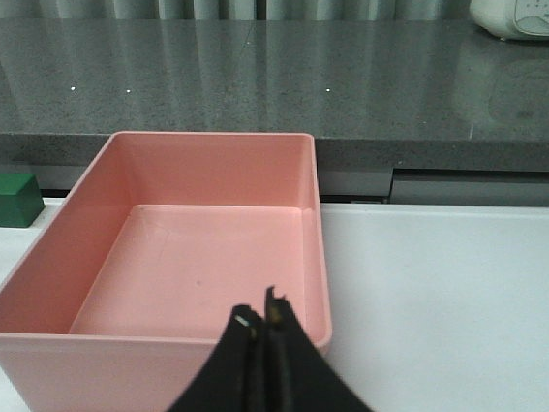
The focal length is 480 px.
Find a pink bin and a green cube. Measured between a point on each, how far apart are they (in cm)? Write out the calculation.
Pink bin: at (175, 230), depth: about 57.1 cm
Green cube: at (12, 203), depth: about 56.9 cm
Offset across the image: about 19.5 cm
Depth offset = 57.1 - 56.9 = 0.2 cm
Total distance = sqrt(offset across the image^2 + depth offset^2) = sqrt(19.5^2 + 0.2^2) = 19.5 cm
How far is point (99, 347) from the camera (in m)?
0.313
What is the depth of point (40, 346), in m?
0.316
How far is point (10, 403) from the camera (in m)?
0.387
